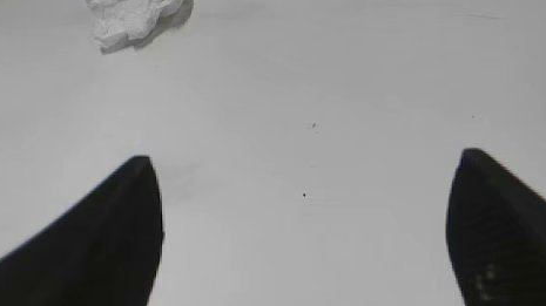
1. Does moving the white waste paper wad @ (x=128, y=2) to the image centre require increasing its x-coordinate?
yes
2. If this photo were printed on thin paper and viewed from the back against a light, which side would the white waste paper wad be on, left or right?
right
